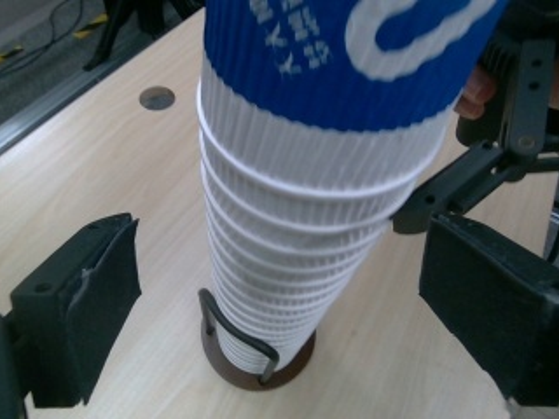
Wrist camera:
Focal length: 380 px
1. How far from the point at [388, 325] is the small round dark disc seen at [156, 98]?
About 0.409 meters.
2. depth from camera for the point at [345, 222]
Roughly 0.117 meters.
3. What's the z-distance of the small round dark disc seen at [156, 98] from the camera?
About 0.515 meters from the camera.
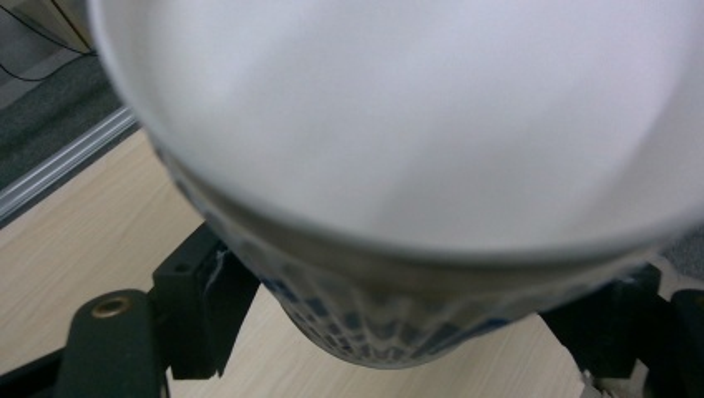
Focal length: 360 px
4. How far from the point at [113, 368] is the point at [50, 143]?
About 1.587 meters.
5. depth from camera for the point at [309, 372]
Roughly 0.359 meters.
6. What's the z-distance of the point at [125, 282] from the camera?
About 0.392 meters from the camera.
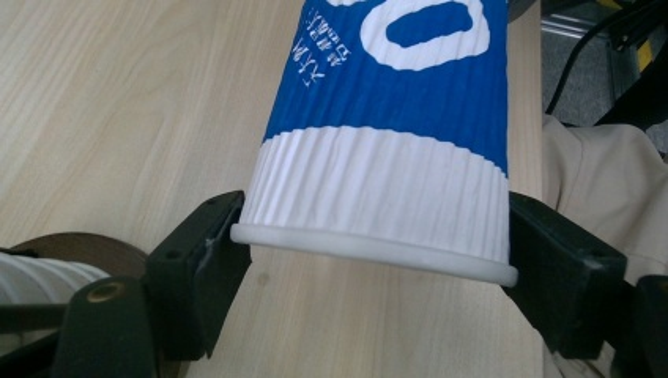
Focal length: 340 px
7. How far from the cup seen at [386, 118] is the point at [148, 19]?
About 0.227 meters.
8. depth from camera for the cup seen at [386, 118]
Roughly 0.060 meters.
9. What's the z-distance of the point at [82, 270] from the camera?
About 0.141 meters from the camera.
